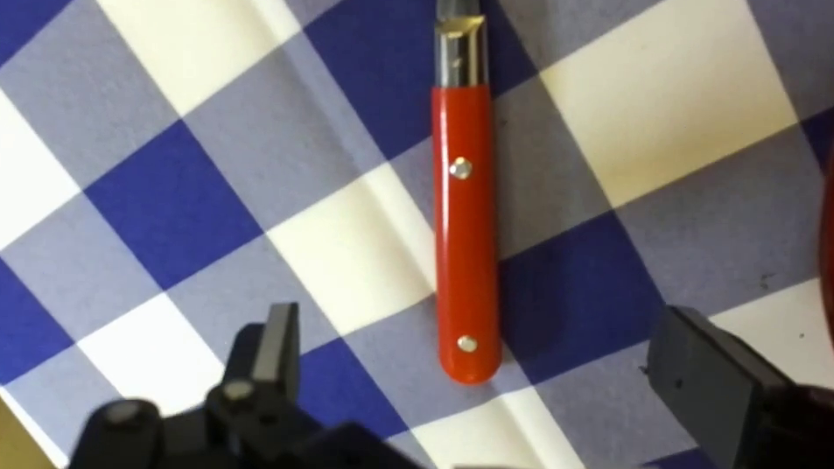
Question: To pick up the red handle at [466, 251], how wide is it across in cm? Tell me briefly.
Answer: The red handle at [466, 251]: about 1.6cm.

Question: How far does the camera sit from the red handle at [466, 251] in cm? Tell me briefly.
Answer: Somewhere near 17.4cm.

